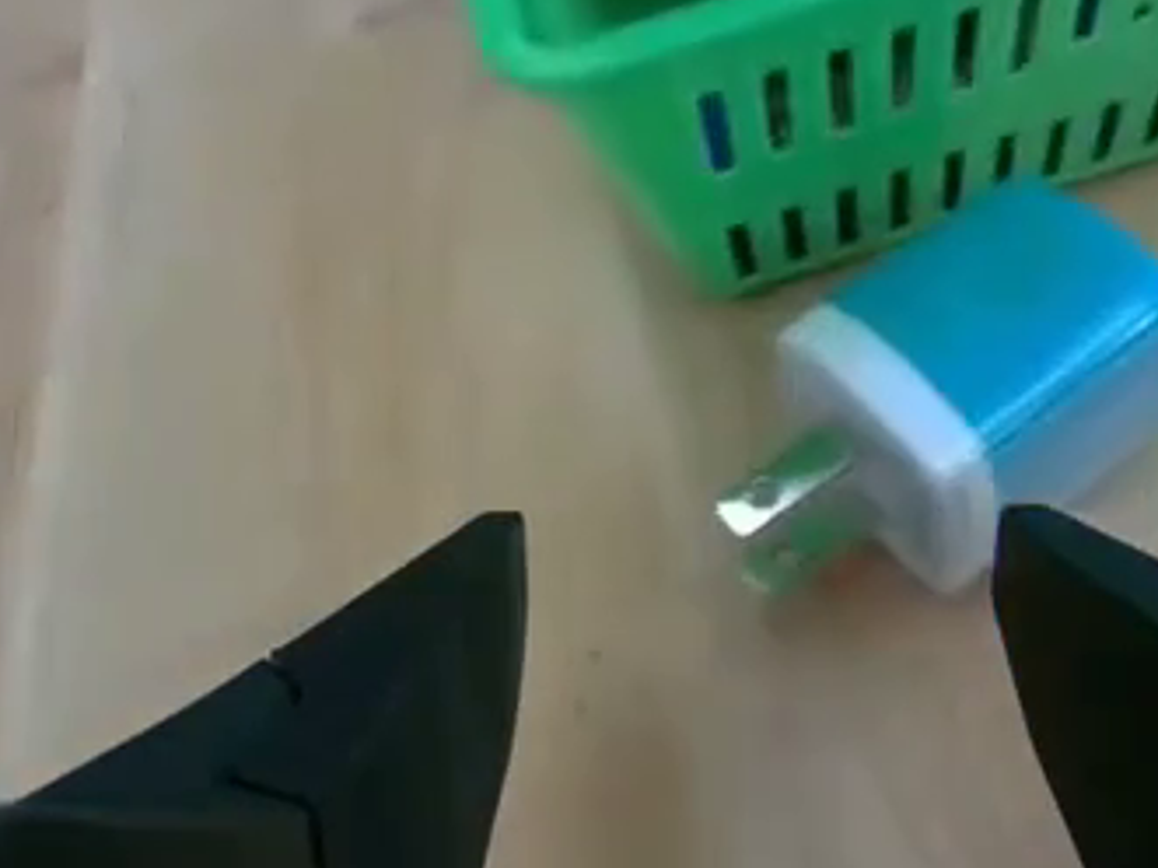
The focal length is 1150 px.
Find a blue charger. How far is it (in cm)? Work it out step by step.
Pixel: (984, 372)
Edge pixels: (741, 563), (1143, 247)
Size in the image = √((1143 - 741)² + (563 - 247)²) = 511 px
Physical size ≈ 5.3 cm
Distance = focal length · physical size / size in the image = 1150 · 5.3 / 511 = 11.9 cm
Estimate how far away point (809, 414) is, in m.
0.125
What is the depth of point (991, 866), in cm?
11.5
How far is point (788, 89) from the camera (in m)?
0.117
